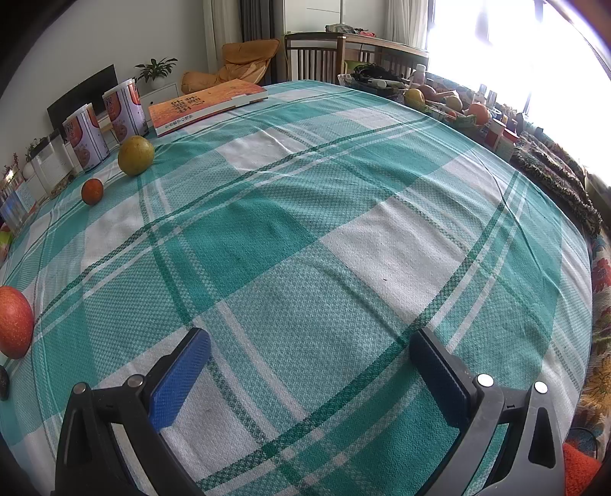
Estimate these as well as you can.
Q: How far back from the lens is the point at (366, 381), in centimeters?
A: About 9.6 centimeters
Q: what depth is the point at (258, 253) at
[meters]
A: About 0.140 meters
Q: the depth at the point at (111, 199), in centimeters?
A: About 18.6 centimeters
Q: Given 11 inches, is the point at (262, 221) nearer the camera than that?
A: Yes
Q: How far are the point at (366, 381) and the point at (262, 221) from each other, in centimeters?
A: About 11.7 centimeters
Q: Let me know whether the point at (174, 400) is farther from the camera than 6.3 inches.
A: No
